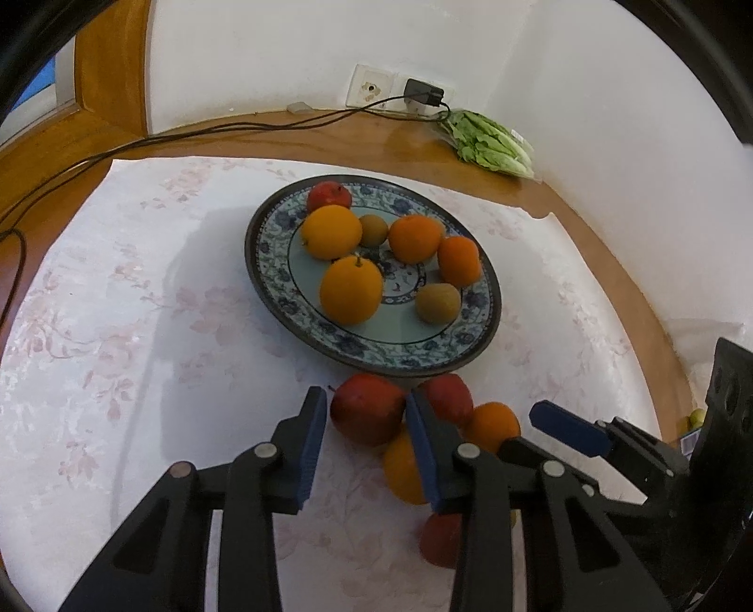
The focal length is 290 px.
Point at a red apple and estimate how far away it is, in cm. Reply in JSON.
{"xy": [328, 192], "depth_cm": 17.8}
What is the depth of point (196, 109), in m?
0.270
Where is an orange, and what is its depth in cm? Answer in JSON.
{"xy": [459, 251], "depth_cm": 17.8}
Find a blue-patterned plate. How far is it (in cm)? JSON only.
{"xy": [393, 342], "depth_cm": 16.0}
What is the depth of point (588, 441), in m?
0.118
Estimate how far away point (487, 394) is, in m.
0.165
